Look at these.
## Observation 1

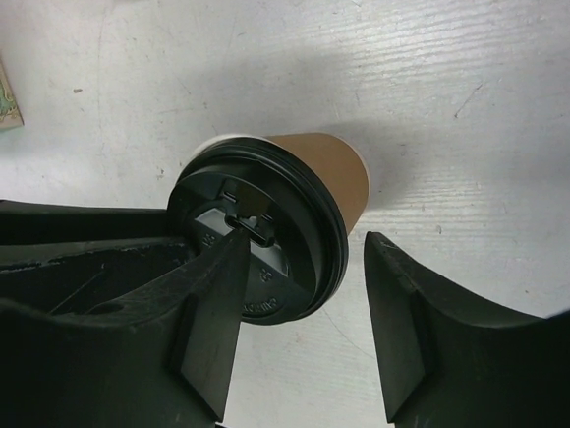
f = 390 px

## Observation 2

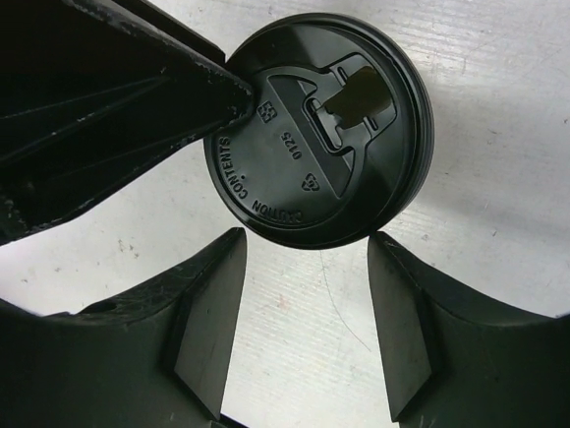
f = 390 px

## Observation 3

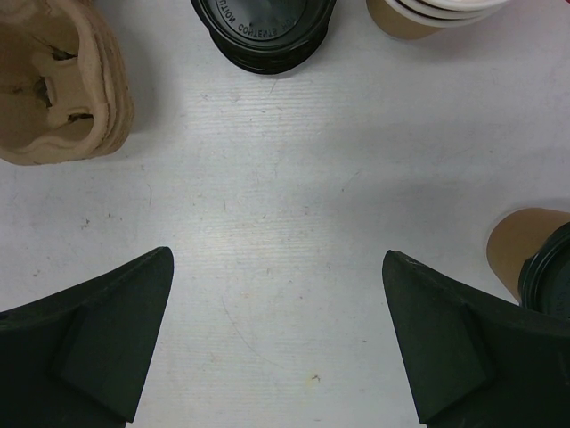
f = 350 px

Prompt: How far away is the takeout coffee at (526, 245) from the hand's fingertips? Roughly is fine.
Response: Approx. 17 cm

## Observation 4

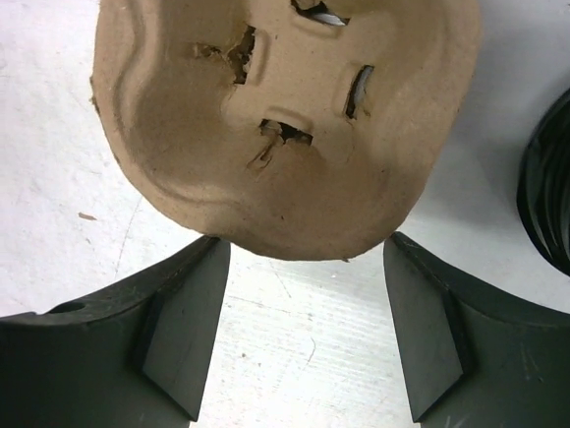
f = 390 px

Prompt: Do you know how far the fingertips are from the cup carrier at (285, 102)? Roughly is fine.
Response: Approx. 5 cm

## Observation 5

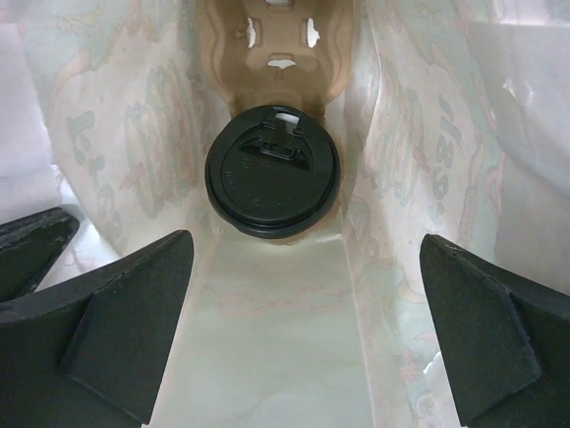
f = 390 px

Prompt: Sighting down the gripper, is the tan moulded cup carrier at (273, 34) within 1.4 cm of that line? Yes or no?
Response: No

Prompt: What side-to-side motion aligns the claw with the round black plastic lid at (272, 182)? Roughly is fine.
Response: Left by 2 cm

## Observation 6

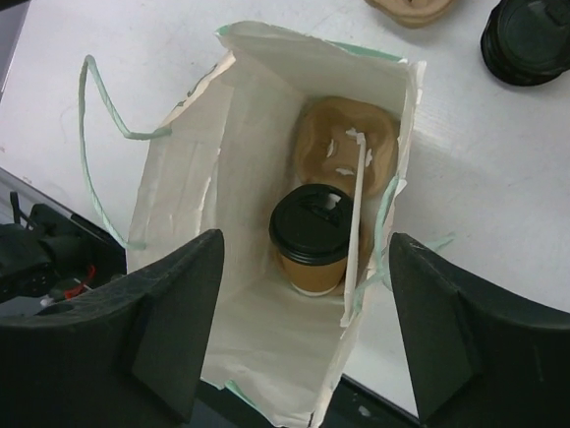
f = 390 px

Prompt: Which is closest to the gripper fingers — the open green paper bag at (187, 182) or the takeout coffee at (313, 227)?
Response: The open green paper bag

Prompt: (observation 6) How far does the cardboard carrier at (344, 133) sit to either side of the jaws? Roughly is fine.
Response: Right by 4 cm

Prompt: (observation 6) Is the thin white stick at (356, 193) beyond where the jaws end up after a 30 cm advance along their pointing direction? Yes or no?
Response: No

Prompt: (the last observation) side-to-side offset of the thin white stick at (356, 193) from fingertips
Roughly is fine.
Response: Right by 5 cm

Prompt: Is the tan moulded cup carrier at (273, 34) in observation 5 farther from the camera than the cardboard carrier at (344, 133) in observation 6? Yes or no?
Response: No

